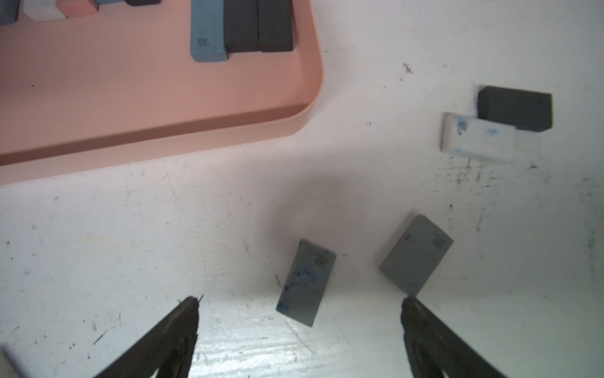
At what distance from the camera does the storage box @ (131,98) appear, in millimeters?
159 millimeters
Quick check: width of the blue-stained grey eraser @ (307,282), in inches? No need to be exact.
1 inch
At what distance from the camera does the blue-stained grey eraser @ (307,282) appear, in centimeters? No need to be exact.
14 centimeters
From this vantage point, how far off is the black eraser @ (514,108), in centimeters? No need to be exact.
15 centimeters
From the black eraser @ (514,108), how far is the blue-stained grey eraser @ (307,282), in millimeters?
184 millimeters
